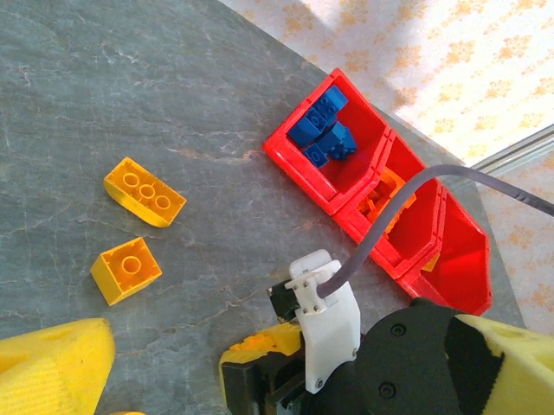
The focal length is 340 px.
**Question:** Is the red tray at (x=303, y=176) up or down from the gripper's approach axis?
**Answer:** down

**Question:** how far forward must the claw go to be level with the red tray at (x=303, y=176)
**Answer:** 31 centimetres

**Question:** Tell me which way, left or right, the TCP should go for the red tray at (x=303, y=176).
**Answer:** right

